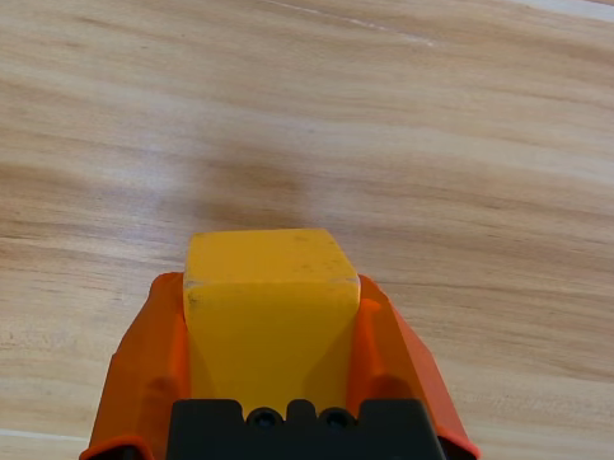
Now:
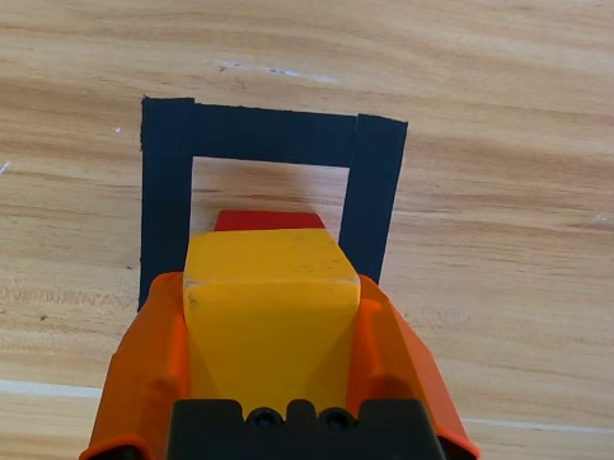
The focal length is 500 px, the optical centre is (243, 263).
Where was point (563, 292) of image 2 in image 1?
hidden
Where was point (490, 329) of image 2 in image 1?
[98, 354]
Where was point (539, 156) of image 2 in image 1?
[115, 189]
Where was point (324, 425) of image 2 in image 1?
on the gripper
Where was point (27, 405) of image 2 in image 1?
out of view
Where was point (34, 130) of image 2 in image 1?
out of view
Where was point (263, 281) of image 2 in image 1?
moved
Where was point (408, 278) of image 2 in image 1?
[7, 301]
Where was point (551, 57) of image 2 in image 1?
[108, 94]
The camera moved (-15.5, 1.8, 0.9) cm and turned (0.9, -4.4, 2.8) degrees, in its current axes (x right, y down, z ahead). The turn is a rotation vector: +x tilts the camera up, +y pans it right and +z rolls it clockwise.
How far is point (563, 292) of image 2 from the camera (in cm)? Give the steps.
Same point in image 1: hidden, so can't triangulate
Estimated depth ≈ 21.3 cm
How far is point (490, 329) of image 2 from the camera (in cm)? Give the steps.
Same point in image 1: (98, 354)
Lens distortion: small
Without the rotation = (98, 354) rotated by (-0.9, 4.4, -2.8) degrees = (143, 366)
Shift in x = 143 - 490 = -347 px
Pixels from centre = 143 - 243 = -100 px
Depth = (focal length * move right - pixels from centre * move ahead) / shift = (500 * (-15.5) - (-100) * 0.9) / (-347) = (-7750 - (-90)) / (-347) = -7660 / (-347) = 22.1 cm
